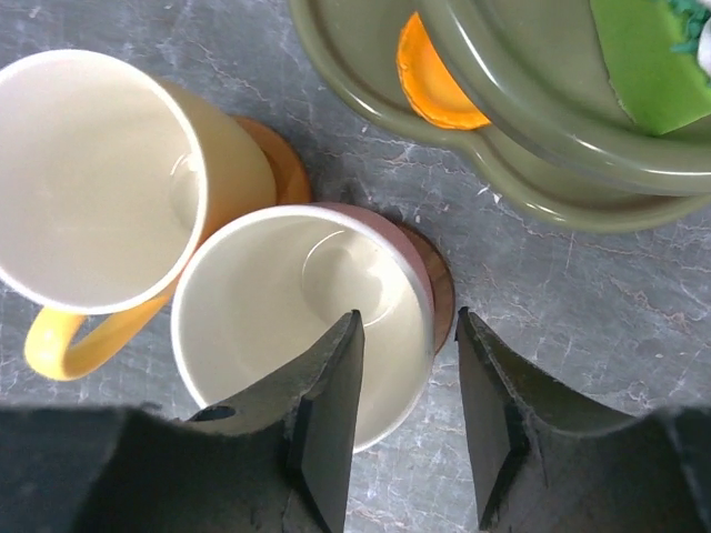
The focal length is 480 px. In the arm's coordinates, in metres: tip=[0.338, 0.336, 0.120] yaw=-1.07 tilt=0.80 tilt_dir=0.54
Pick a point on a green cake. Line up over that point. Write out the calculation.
Green cake: at (658, 44)
Spot straight below the gripper: (420, 282)
Offset right in the image ≈ 0.049 m
Offset up in the image ≈ 0.064 m
Image right, in the arm's axes = (cos(yaw), sin(yaw)) = (cos(-1.07), sin(-1.07)) = (0.480, -0.877)
Image up, in the arm's axes = (-sin(yaw), cos(yaw)) = (0.877, 0.480)
Move = offset right · image right + offset up · image up = 0.049 · (0.480, -0.877) + 0.064 · (0.877, 0.480) = (0.080, -0.012) m
Goal = tip + move = (0.338, 0.336) + (0.080, -0.012) = (0.418, 0.324) m
Length of the move = √(0.080² + (-0.012)²) = 0.081 m
Lined up already (within 0.02 m)? 0.081 ≥ 0.02, so no
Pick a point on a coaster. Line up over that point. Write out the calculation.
Coaster: at (288, 169)
Spot straight below the gripper: (420, 282)
Offset right in the image ≈ -0.067 m
Offset up in the image ≈ 0.058 m
Image right, in the arm's axes = (cos(yaw), sin(yaw)) = (cos(-1.07), sin(-1.07)) = (0.480, -0.877)
Image up, in the arm's axes = (-sin(yaw), cos(yaw)) = (0.877, 0.480)
Move = offset right · image right + offset up · image up = -0.067 · (0.480, -0.877) + 0.058 · (0.877, 0.480) = (0.019, 0.087) m
Goal = tip + move = (0.338, 0.336) + (0.019, 0.087) = (0.357, 0.423) m
Length of the move = √(0.019² + 0.087²) = 0.089 m
Lined up already (within 0.02 m)? 0.089 ≥ 0.02, so no
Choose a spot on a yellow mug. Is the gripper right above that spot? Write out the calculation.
Yellow mug: at (104, 167)
Spot straight below the gripper: (420, 282)
Offset right in the image ≈ -0.127 m
Offset up in the image ≈ 0.053 m
Image right, in the arm's axes = (cos(yaw), sin(yaw)) = (cos(-1.07), sin(-1.07)) = (0.480, -0.877)
Image up, in the arm's axes = (-sin(yaw), cos(yaw)) = (0.877, 0.480)
Move = offset right · image right + offset up · image up = -0.127 · (0.480, -0.877) + 0.053 · (0.877, 0.480) = (-0.014, 0.137) m
Goal = tip + move = (0.338, 0.336) + (-0.014, 0.137) = (0.324, 0.473) m
Length of the move = √((-0.014)² + 0.137²) = 0.138 m
Lined up (within 0.02 m)? 0.138 ≥ 0.02, so no
